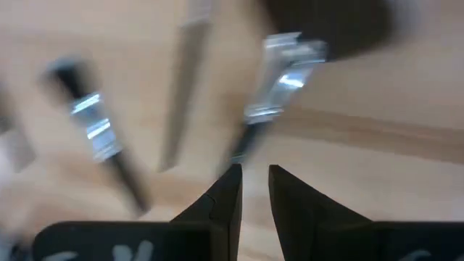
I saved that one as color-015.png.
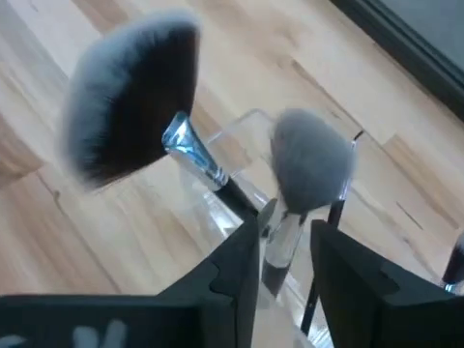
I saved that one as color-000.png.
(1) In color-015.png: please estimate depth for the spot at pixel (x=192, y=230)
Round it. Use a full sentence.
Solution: Relative to the camera, the spot at pixel (x=192, y=230) sits at a depth of 4 centimetres.
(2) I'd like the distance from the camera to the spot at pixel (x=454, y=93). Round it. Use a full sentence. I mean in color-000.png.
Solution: Measured from the camera, the spot at pixel (x=454, y=93) is 28 centimetres away.
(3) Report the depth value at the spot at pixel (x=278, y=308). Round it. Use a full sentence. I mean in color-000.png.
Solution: The spot at pixel (x=278, y=308) lies at roughly 20 centimetres from the camera.
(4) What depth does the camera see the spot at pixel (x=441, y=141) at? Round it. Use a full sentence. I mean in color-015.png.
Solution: The range from the camera to the spot at pixel (x=441, y=141) is 12 centimetres.
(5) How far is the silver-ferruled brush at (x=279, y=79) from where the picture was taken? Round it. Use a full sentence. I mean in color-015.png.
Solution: The camera depth at the silver-ferruled brush at (x=279, y=79) is 12 centimetres.
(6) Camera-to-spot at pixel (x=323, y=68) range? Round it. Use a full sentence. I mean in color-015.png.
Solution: The spot at pixel (x=323, y=68) sits 12 centimetres from the camera.
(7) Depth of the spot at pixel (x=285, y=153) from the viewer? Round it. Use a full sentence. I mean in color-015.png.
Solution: The spot at pixel (x=285, y=153) is at a depth of 15 centimetres.
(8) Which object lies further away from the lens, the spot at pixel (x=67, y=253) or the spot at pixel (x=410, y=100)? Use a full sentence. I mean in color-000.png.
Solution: Looking at the spot at pixel (x=67, y=253) and the spot at pixel (x=410, y=100), the one further back is the spot at pixel (x=410, y=100).
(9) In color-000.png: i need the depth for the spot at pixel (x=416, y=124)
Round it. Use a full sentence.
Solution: Seen from the camera, the spot at pixel (x=416, y=124) lies at a depth of 28 centimetres.
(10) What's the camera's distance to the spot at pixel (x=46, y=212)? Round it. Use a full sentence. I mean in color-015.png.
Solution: The camera sees the spot at pixel (x=46, y=212) at a depth of 26 centimetres.
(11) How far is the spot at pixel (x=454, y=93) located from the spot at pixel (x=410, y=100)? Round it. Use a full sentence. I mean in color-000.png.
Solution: The estimated distance from the spot at pixel (x=410, y=100) to the spot at pixel (x=454, y=93) is 4 centimetres.
